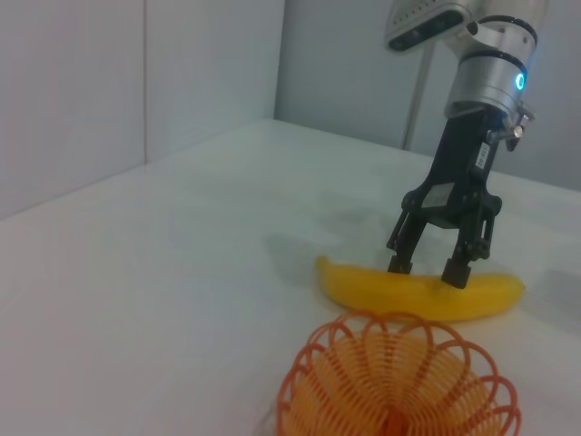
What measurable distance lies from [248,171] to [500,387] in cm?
42.4

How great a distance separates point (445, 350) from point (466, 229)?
0.329 feet

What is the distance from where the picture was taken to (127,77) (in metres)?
0.615

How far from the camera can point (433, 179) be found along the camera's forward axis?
0.461 meters

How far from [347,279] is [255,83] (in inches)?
20.51

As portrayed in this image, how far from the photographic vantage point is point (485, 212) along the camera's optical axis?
42.8 centimetres

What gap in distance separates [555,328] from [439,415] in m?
0.188

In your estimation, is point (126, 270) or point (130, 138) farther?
point (130, 138)

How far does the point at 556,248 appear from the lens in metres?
0.624

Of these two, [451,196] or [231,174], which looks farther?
[231,174]

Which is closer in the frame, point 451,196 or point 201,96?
point 451,196

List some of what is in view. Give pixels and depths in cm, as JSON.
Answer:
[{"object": "banana", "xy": [363, 282], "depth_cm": 45.1}, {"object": "basket", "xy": [395, 391], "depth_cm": 36.2}]

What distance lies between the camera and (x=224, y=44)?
77.2cm

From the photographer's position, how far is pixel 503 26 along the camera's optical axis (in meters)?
0.452

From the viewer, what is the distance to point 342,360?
0.356 metres

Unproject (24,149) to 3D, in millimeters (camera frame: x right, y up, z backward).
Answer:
(-241, 66, -519)

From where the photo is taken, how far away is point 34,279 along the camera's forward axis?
1.455 feet

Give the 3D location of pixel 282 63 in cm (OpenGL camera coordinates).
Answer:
(-0.3, 27.1, -95.2)
